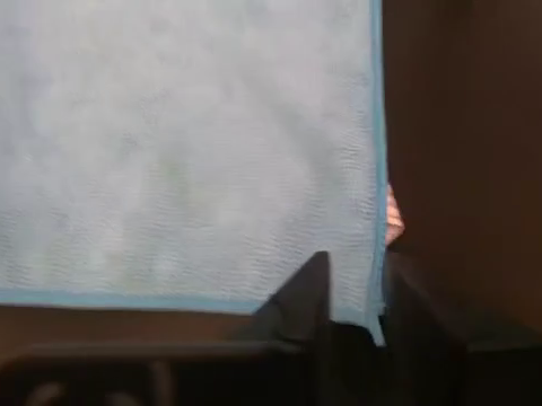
the towel @ (172, 125) relative to the jaws, all three axes please
A rough figure will do.
=> Head 0.08 meters to the left, 0.03 meters up and 0.06 meters forward.
